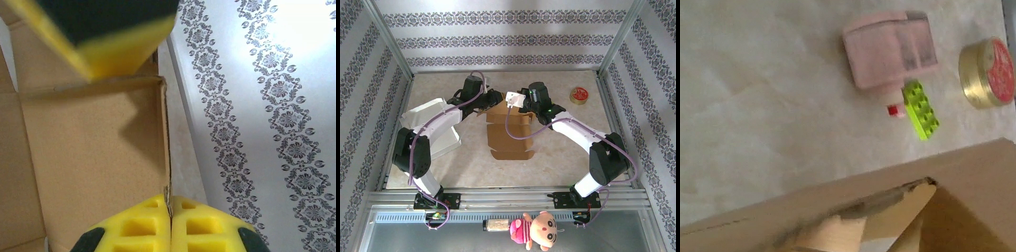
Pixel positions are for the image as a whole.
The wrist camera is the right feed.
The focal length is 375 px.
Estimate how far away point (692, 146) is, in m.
0.245
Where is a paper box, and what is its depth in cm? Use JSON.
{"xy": [995, 223], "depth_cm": 8.8}
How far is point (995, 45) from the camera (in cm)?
52.4
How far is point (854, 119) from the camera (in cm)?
35.7
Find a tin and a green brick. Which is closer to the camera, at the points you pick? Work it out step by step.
Tin: pixel (987, 73), depth ≈ 49.5 cm
Green brick: pixel (920, 110), depth ≈ 42.2 cm
Compare the depths: 42.2 < 49.5
Closer: green brick
